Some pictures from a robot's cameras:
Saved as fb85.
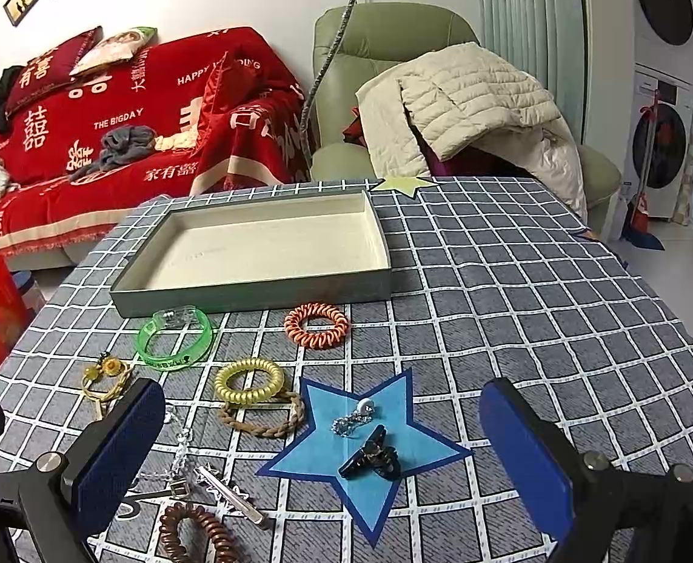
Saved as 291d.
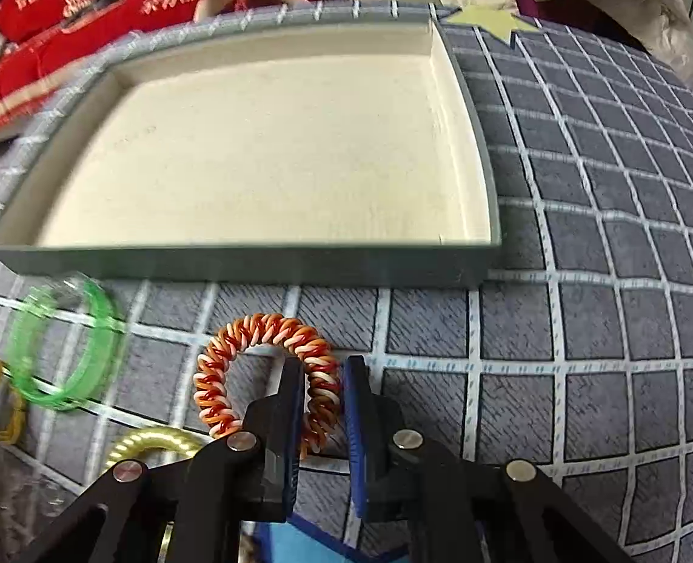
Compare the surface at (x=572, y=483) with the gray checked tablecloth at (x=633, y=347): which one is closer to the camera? the surface at (x=572, y=483)
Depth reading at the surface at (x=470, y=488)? 0.065 m
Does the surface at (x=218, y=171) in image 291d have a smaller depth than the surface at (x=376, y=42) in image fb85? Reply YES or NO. YES
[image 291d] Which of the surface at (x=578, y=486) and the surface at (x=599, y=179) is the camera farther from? the surface at (x=599, y=179)
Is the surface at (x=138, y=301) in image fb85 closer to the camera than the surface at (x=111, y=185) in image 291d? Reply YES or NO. NO
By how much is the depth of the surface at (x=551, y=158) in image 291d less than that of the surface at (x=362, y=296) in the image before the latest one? 0.160 m
